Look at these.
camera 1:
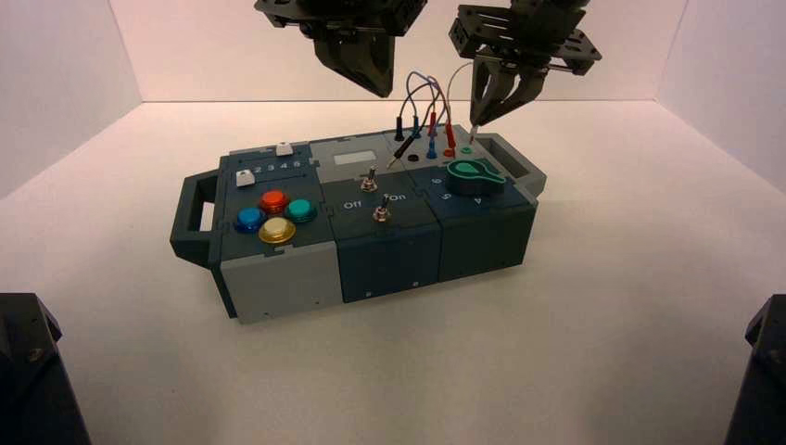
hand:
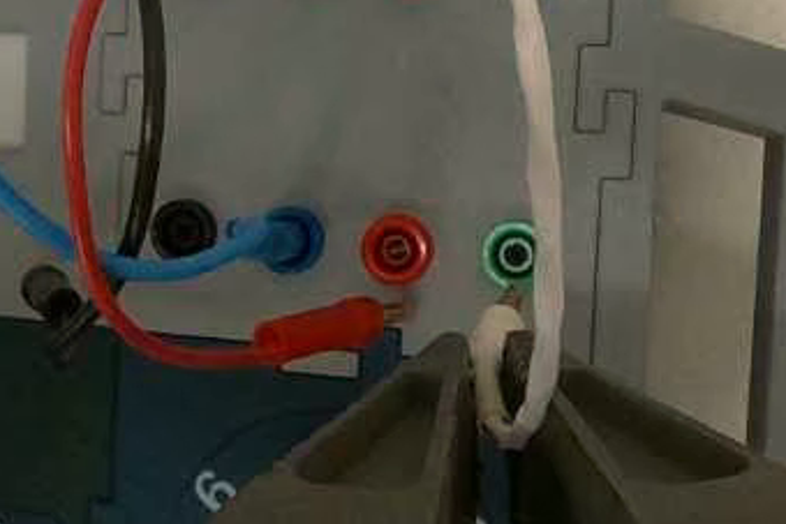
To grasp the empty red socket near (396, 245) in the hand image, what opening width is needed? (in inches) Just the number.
0.6
